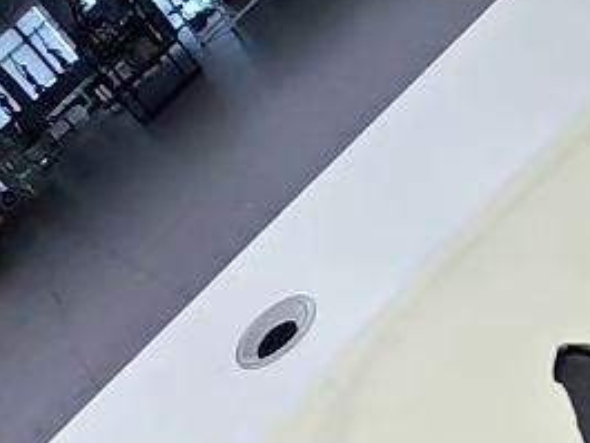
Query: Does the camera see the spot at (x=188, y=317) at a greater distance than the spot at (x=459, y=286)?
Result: Yes.
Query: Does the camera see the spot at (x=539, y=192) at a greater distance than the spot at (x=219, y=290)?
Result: No.
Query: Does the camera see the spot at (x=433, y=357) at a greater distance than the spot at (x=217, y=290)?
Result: No.
